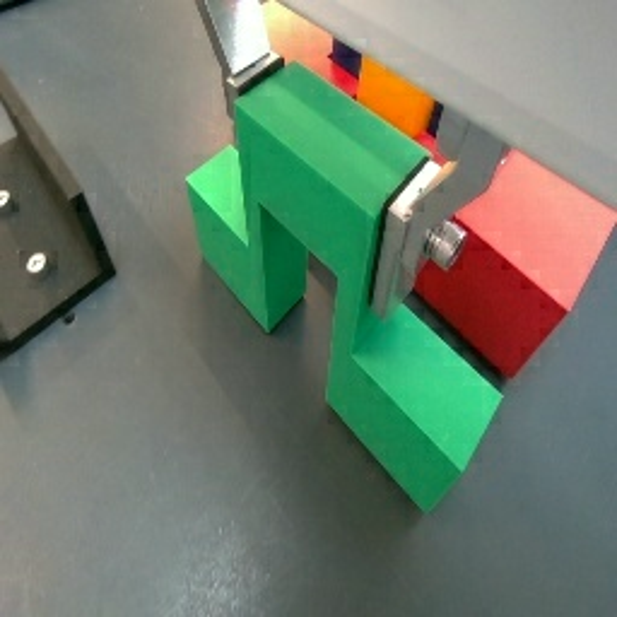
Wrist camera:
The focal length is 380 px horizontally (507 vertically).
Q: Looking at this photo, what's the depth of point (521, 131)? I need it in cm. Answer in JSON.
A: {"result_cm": 6.5}
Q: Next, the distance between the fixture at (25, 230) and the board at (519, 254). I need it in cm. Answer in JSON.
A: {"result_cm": 26.8}
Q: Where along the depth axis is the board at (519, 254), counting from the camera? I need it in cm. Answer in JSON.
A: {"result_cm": 16.8}
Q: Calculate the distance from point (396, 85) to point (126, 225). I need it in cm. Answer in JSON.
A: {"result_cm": 17.0}
